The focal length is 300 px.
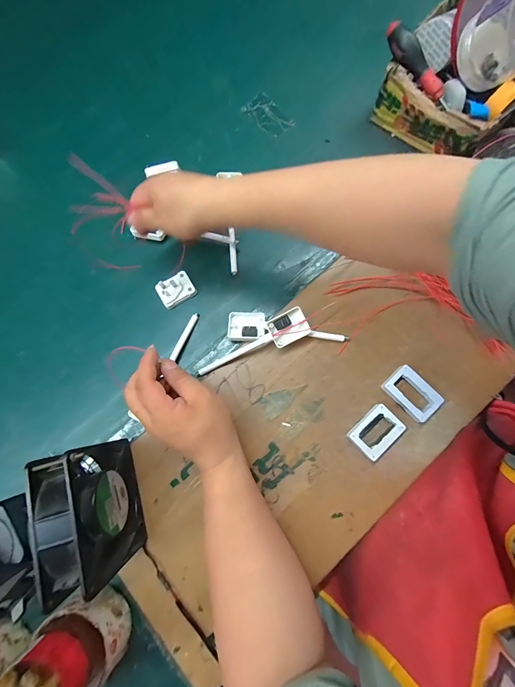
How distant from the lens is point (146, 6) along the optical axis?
1.898ft

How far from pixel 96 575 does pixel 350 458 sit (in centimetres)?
27.7

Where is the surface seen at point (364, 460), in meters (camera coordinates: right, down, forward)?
(0.128, 0.141, 0.360)

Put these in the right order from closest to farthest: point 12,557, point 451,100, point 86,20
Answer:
1. point 12,557
2. point 451,100
3. point 86,20

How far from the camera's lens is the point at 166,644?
1.064 feet

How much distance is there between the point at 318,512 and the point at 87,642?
0.256 meters

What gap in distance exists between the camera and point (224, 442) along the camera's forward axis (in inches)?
12.16

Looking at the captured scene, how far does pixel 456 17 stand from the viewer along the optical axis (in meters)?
0.371

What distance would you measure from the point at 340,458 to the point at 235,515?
143mm

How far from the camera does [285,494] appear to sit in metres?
0.355

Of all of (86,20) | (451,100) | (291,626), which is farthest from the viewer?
(86,20)

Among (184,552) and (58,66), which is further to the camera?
(58,66)

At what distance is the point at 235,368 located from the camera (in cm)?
39.2

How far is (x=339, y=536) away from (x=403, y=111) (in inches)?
21.99

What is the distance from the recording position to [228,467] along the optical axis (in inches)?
12.10

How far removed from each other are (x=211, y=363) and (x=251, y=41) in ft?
1.961

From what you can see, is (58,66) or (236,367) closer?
(236,367)

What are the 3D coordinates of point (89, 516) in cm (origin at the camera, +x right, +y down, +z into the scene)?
(-15.5, 16.0, 27.7)

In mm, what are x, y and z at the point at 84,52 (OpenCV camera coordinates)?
(-341, -576, 592)

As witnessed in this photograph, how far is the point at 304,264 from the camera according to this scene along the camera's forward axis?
0.422 m

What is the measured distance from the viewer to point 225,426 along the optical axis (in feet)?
1.029

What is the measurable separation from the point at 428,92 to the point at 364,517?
54.7 cm

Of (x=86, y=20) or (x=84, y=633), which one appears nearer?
(x=84, y=633)
